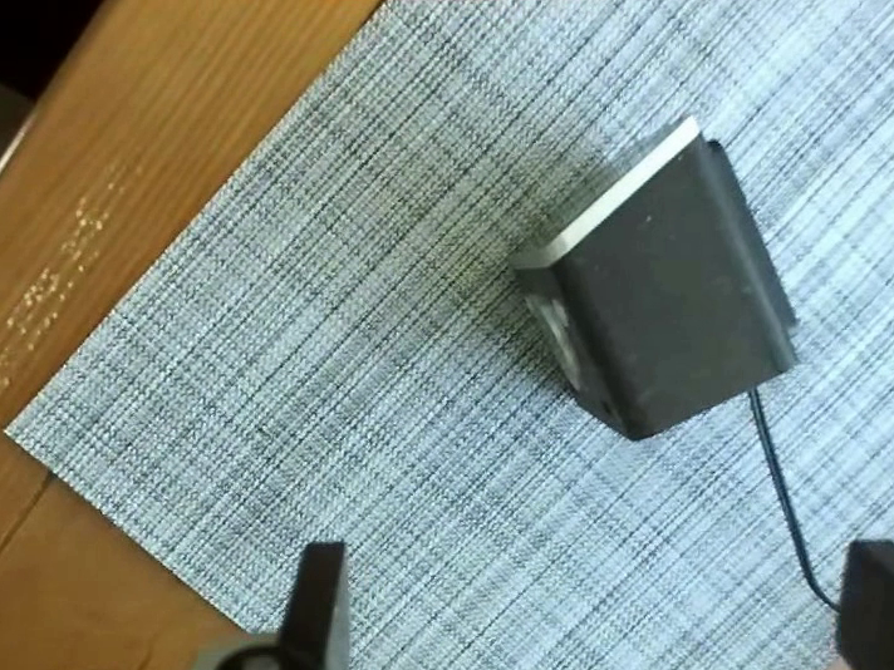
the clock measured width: 0.072 m
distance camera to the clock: 0.275 m
